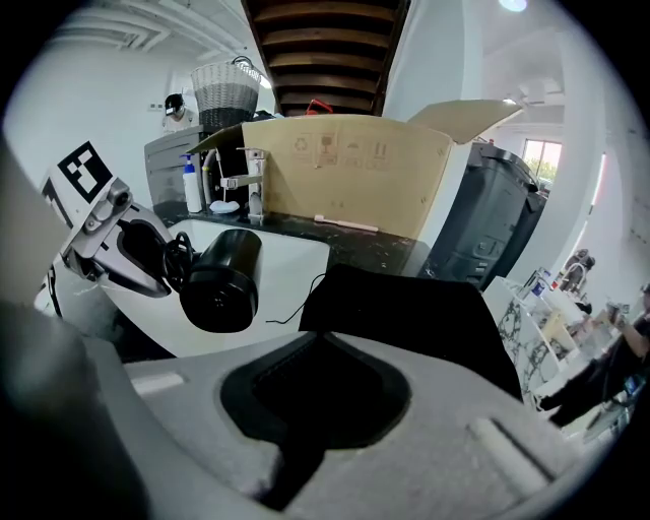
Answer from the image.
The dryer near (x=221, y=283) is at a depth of 10 centimetres.
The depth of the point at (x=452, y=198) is 50 centimetres.
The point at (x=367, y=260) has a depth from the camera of 29 centimetres.
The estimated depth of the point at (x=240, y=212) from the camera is 40 centimetres.
